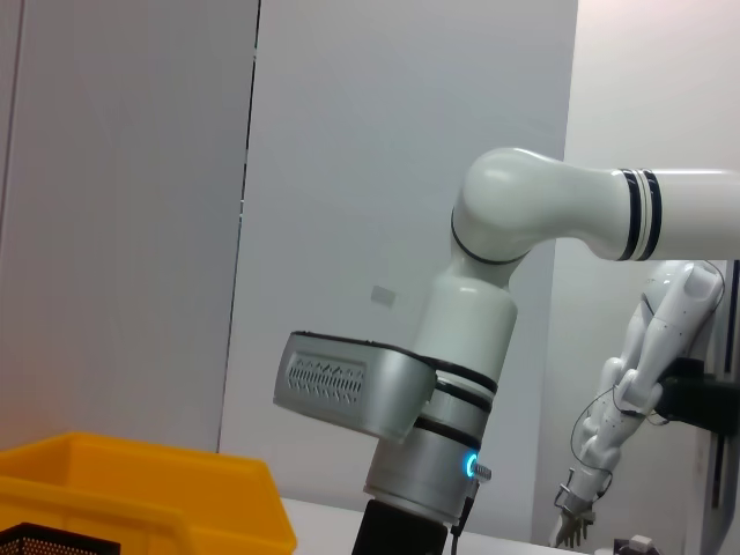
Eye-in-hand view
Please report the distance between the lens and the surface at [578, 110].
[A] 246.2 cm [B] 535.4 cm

A

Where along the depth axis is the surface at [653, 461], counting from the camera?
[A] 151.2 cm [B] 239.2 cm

B

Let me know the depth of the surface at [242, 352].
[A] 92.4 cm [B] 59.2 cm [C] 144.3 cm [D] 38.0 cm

A

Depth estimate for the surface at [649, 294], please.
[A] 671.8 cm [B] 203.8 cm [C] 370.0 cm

B

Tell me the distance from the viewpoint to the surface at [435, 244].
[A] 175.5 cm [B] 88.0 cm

B

